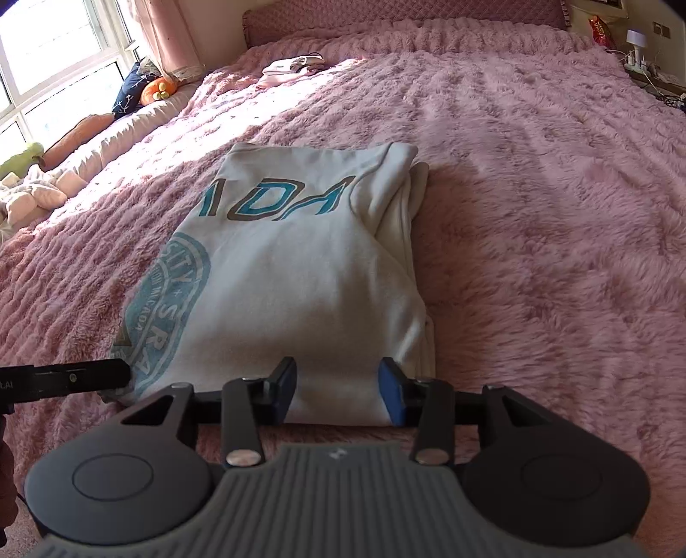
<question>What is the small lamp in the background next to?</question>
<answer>The small lamp is next to the bed, near the headboard end on the right.</answer>
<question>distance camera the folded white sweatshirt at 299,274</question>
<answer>Approx. 18.7 cm</answer>
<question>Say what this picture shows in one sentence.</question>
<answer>A black gripper faces a folded white garment with printed lettering on a fluffy pink bed in a sunlit bedroom.</answer>
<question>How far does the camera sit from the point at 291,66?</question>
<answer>Approx. 112.3 cm</answer>
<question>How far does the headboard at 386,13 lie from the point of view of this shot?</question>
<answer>Approx. 135.0 cm</answer>
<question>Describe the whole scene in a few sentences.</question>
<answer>A folded white garment with teal and brown lettering lies on a large bed covered in fluffy pink bedding, with a black gripper in the foreground. A smaller folded piece of clothing lies farther back, near a padded headboard. Sunlight comes through a window on the left, where soft toys or cushions sit along the sill, and a small lamp stands at the far right.</answer>
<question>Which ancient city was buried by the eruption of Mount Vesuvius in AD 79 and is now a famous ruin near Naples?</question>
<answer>The city was Pompeii.</answer>
